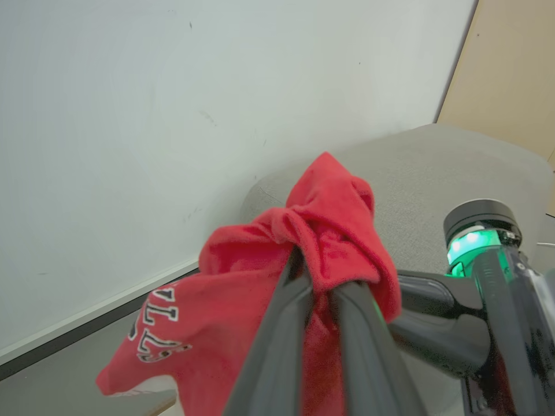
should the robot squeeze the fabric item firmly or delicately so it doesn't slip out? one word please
firmly
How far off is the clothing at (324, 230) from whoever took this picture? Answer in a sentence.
That's 94 mm.
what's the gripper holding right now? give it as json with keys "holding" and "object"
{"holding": true, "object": "red cloth"}
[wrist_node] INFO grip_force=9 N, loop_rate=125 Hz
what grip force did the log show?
9 N
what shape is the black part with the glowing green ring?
it's roughly a cylinder.
